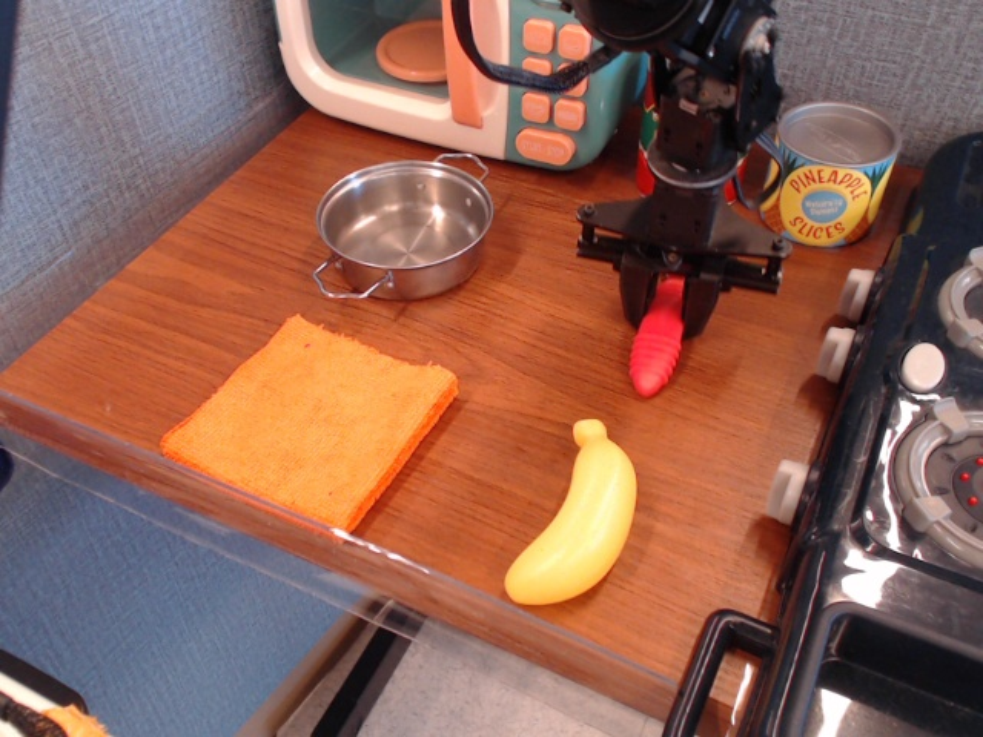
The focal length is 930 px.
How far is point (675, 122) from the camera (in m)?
0.398
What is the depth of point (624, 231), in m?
0.455
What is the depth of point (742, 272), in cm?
45.8
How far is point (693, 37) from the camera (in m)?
0.339
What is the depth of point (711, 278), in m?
0.454
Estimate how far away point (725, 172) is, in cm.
41.0
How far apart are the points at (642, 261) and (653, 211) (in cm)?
3.5
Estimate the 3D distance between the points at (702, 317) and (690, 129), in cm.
11.3
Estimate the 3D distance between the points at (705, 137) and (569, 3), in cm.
9.5
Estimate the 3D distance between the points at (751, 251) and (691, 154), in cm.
6.5
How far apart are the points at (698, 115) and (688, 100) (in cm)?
0.8
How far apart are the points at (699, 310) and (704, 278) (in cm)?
2.2
